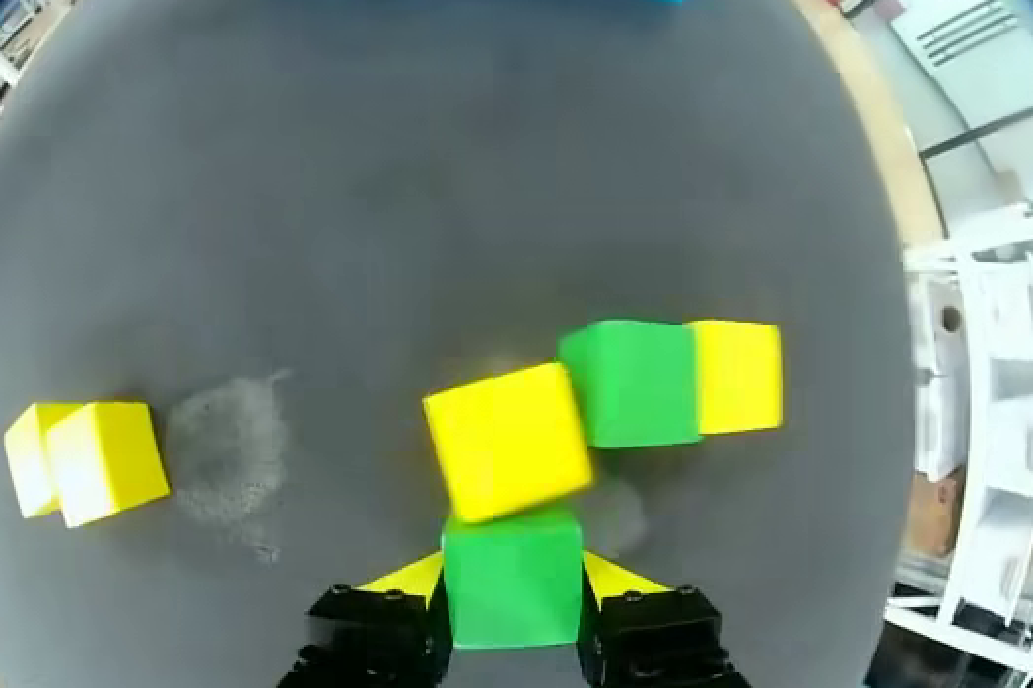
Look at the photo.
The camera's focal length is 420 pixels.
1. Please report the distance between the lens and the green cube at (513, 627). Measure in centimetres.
About 8.6 centimetres
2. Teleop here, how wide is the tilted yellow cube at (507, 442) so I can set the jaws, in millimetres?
About 32 millimetres
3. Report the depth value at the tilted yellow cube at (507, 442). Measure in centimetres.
About 8.8 centimetres
